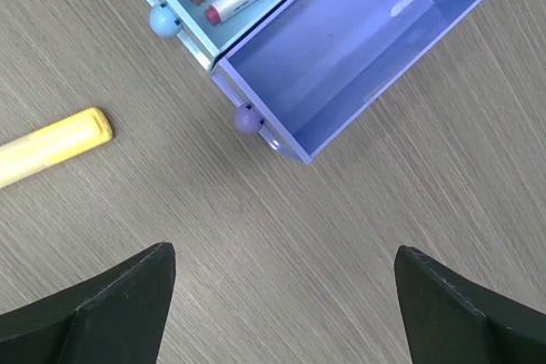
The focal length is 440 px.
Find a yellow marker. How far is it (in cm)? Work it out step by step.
Location: (70, 137)
Edge pixels: (10, 142), (25, 176)
Size in the image = √((25 − 10)² + (176 − 142)²) = 37 px
Actual size ≈ 2.2 cm
Distance = focal length × actual size / size in the image = 440 × 2.2 / 37 = 26.2 cm
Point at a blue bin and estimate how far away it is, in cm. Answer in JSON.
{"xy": [305, 59], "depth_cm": 30.7}
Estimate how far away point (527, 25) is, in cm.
34.5
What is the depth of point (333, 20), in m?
0.308
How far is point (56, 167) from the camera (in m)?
0.288
